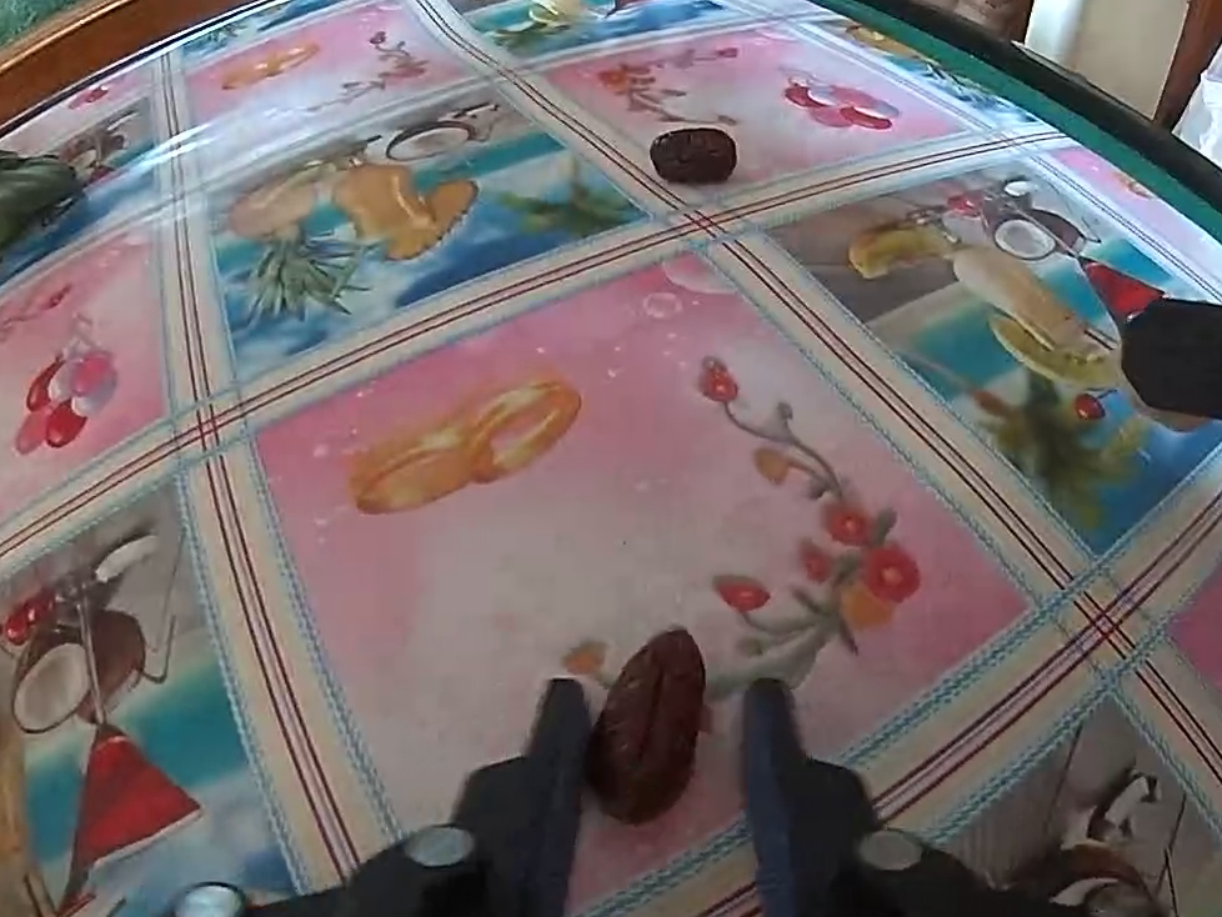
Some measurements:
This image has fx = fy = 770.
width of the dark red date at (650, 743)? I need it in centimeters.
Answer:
1.5 cm
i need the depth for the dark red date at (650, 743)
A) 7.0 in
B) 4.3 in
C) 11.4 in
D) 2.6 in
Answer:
B) 4.3 in
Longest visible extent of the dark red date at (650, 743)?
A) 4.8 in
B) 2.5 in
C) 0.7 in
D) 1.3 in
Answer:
D) 1.3 in
